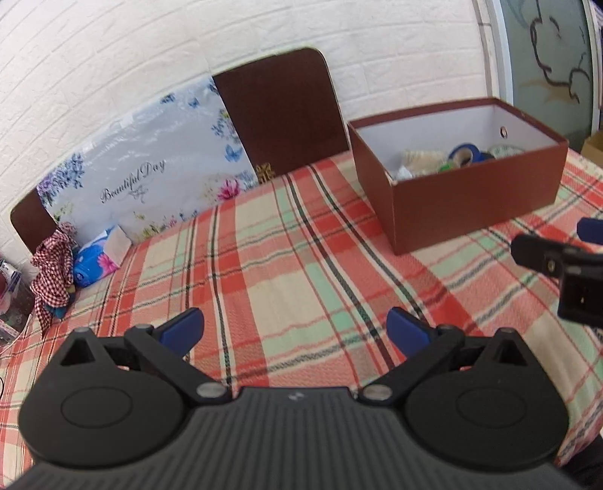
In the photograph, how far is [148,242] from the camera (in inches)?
20.82

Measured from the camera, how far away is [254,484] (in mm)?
34

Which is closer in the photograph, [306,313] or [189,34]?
[306,313]

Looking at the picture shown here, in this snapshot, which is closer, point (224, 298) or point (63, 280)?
point (224, 298)

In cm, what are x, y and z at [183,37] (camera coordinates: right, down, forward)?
(-20.4, -38.0, 38.6)

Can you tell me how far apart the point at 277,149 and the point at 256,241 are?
22.0cm

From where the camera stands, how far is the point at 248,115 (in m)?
0.485

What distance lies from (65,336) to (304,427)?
563mm

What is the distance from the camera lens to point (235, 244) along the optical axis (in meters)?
0.426

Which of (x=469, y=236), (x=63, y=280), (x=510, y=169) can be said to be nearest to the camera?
(x=510, y=169)

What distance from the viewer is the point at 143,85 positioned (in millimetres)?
416

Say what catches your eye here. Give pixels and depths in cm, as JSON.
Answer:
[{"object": "blue tape roll", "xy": [464, 153], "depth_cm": 33.0}, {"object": "brown lid-like board", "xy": [280, 112], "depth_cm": 49.5}]

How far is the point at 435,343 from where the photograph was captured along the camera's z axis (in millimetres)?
78

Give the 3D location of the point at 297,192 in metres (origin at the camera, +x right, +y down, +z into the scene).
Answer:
(0.005, -0.088, 0.480)

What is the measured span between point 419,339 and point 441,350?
2.5cm

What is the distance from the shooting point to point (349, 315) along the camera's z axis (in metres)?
0.273

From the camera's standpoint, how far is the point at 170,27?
0.366 meters

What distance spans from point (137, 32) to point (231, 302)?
1.688 ft
